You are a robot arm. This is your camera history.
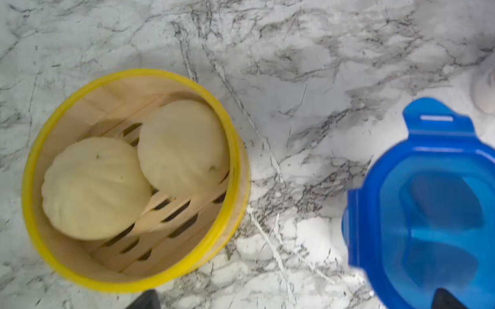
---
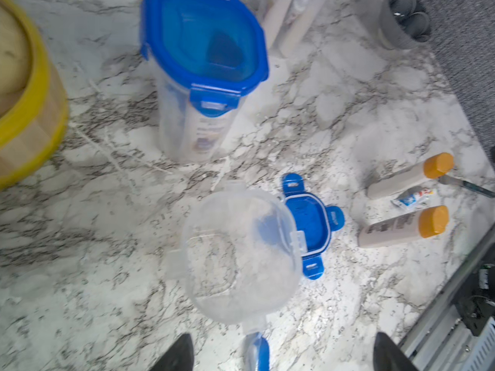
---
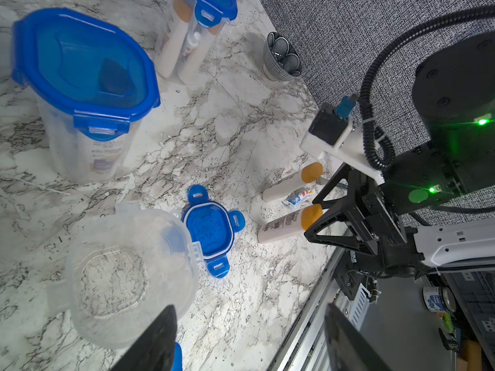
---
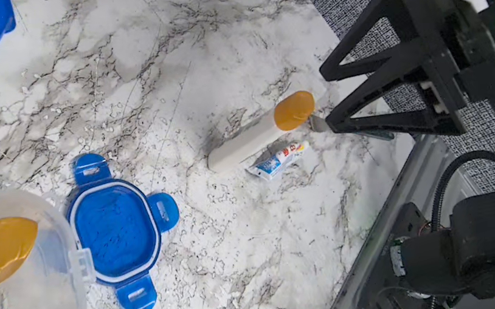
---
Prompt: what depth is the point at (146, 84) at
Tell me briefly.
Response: About 408 mm from the camera.

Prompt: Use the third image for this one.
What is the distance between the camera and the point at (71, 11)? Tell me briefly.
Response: Close to 157 mm.

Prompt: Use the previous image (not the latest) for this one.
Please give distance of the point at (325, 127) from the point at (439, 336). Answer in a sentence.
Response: I'd say 853 mm.

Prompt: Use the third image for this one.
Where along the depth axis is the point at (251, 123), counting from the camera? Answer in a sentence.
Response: It's roughly 462 mm from the lens.

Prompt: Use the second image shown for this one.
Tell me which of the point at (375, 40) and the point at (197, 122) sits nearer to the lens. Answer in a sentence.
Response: That would be the point at (197, 122).

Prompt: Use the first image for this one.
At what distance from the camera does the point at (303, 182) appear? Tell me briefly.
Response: Approximately 255 mm.

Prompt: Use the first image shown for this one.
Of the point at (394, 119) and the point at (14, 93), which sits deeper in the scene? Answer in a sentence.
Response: The point at (14, 93) is the farther one.

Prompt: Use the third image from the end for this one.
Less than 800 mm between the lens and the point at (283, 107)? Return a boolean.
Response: true

